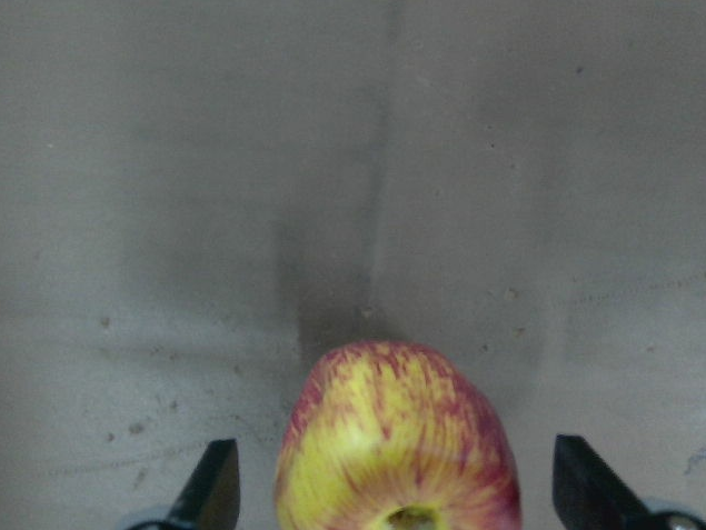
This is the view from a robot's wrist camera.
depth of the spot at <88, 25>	6.3 inches
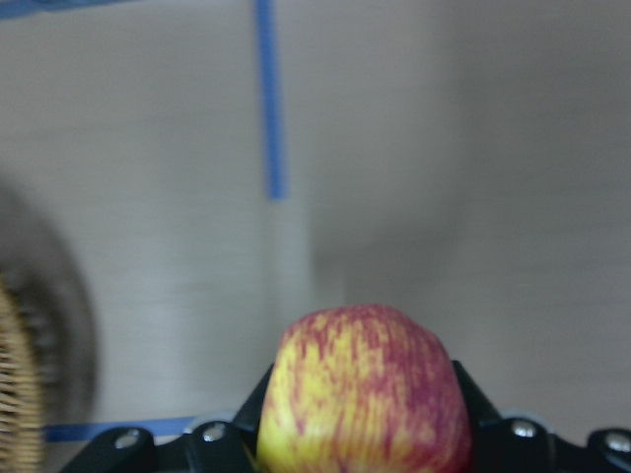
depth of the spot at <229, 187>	9.9 inches
